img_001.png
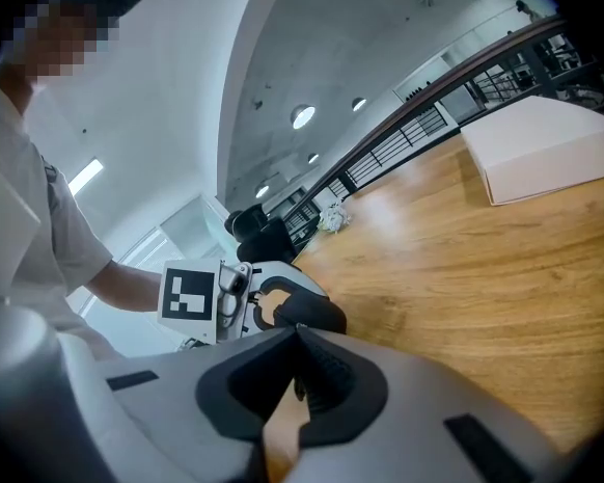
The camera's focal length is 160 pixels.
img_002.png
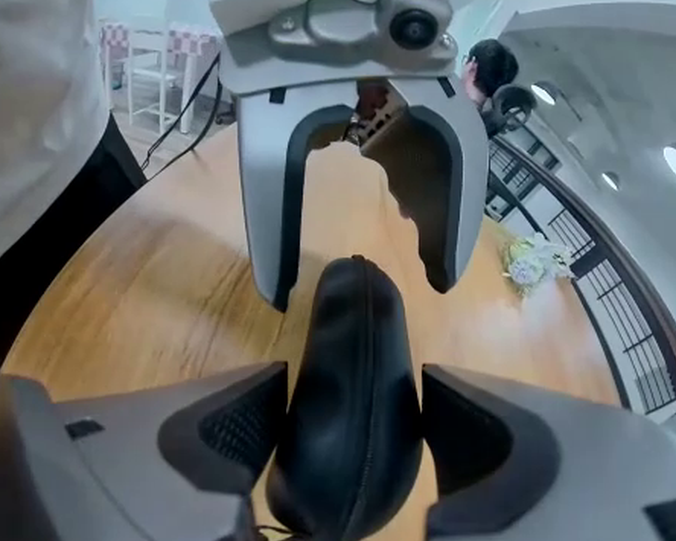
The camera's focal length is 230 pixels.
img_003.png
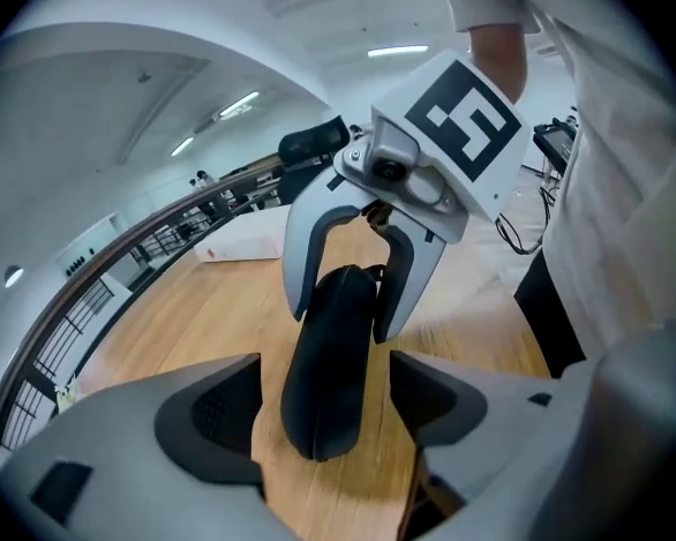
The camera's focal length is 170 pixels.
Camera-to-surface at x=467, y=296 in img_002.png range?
Around 0.9 ft.
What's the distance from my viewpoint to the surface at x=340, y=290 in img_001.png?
0.9 ft.
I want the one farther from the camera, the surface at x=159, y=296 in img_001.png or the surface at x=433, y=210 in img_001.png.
The surface at x=433, y=210 in img_001.png is further away.
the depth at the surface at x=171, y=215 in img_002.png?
The camera is 0.6 ft from the surface at x=171, y=215 in img_002.png.
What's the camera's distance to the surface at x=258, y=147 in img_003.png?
It's roughly 12.7 ft from the lens.
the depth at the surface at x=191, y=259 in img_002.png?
Looks like 0.6 ft.
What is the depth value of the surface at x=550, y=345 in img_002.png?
Approximately 1.0 ft.
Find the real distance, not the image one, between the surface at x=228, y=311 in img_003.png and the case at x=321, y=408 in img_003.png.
That's roughly 0.9 ft.
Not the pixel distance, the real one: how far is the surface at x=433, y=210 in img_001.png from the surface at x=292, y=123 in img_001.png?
It comes to 10.1 ft.
